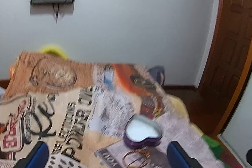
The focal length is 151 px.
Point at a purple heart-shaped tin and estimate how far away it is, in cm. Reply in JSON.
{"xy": [142, 132], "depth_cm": 37.6}
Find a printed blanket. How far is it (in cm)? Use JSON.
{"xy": [68, 115], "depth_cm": 41.0}
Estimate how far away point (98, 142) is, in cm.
34.8
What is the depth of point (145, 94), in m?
0.699
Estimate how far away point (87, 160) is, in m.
0.287
